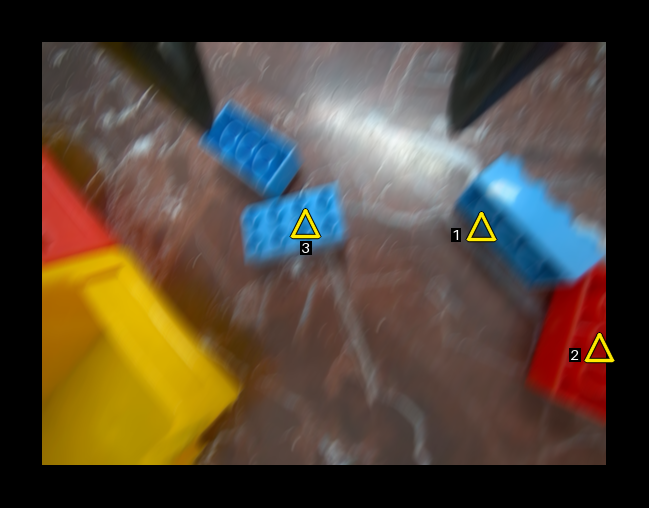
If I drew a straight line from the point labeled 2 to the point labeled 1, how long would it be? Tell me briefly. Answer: Looks like 76 mm.
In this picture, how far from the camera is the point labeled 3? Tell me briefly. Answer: It's 144 mm away.
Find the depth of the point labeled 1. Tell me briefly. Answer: It's roughly 141 mm from the lens.
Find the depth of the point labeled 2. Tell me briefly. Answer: 109 mm, roughly.
